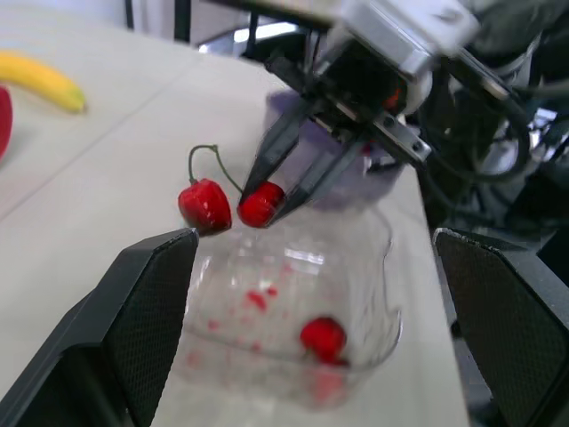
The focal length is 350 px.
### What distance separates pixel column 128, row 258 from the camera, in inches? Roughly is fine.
3 inches

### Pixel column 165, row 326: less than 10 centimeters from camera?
yes

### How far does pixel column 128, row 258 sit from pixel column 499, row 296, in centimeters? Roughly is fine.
8 centimeters

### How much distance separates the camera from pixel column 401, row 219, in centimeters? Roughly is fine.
39 centimeters

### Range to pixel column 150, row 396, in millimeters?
69 millimeters

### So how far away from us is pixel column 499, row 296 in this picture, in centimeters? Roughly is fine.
7 centimeters

